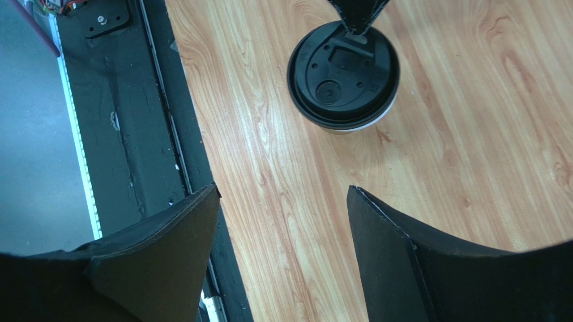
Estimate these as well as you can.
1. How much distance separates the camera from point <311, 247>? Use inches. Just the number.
12.8
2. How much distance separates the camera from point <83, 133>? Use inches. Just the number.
14.7
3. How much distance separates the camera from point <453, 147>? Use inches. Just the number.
12.3
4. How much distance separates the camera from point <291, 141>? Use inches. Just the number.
13.4
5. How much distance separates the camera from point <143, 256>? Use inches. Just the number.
2.9
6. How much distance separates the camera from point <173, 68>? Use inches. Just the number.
14.7
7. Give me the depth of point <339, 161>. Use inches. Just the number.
13.0
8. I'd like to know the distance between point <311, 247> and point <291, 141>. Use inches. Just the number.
4.8
